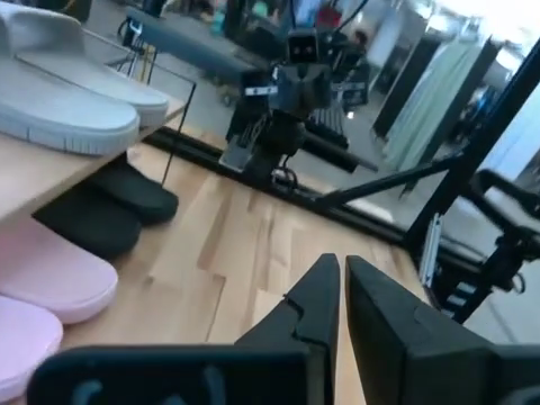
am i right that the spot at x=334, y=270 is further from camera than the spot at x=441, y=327 Yes.
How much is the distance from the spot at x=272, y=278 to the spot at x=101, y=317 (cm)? Approximately 22 cm.
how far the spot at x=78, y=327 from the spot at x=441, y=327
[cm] Approximately 37 cm.
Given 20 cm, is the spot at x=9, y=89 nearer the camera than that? No.
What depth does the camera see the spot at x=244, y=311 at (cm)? Approximately 44 cm.
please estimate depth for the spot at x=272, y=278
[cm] Approximately 52 cm.
